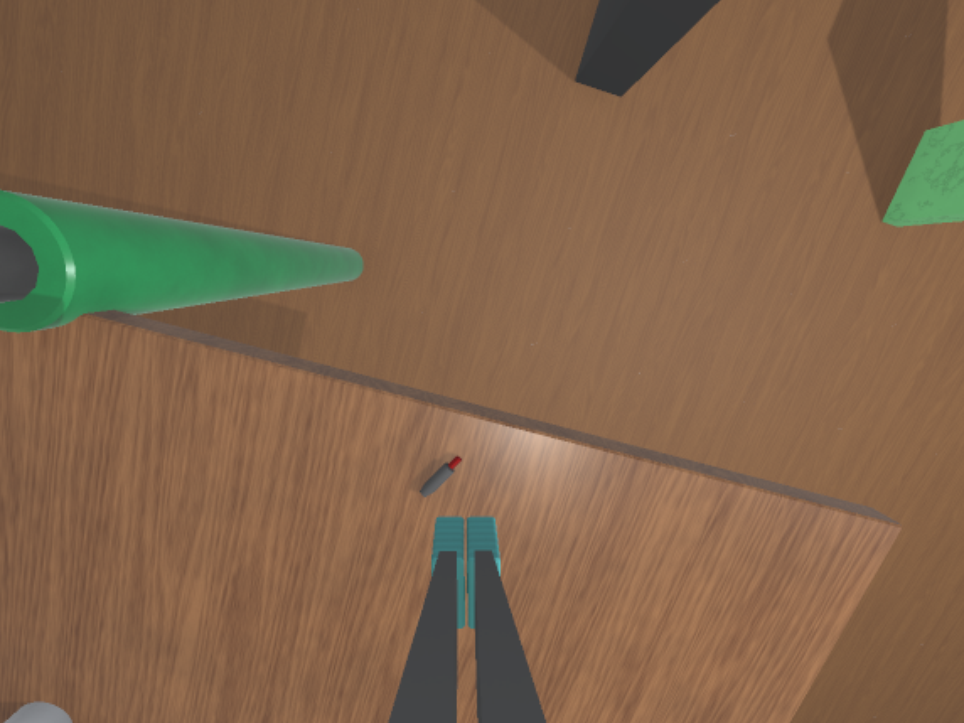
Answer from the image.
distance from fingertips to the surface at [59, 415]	354mm
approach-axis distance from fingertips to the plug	186mm
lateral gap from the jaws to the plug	left: 19mm
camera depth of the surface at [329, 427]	315mm
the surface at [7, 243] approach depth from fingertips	155mm
